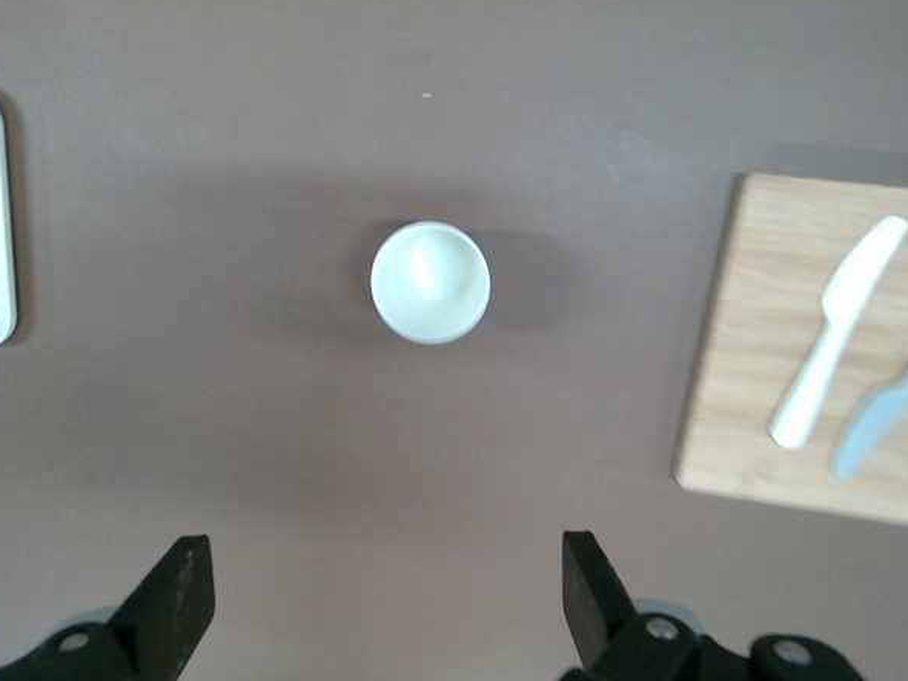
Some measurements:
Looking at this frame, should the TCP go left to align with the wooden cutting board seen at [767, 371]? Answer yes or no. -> No.
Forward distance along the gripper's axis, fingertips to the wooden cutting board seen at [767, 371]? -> I'd say 0.262 metres.
